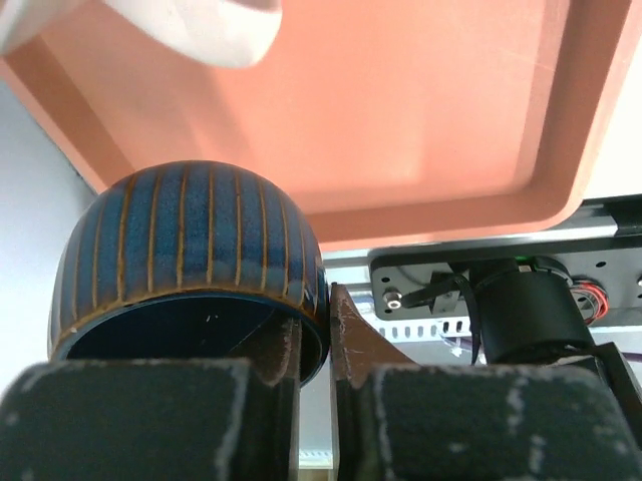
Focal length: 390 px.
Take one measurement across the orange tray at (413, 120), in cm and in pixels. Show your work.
Physical size ~ 22.8 cm
Opposite edges: (41, 125), (606, 125)
Apparent size = 606 - 41 = 565 px
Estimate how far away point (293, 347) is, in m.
0.089
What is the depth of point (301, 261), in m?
0.111
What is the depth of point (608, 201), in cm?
23.9
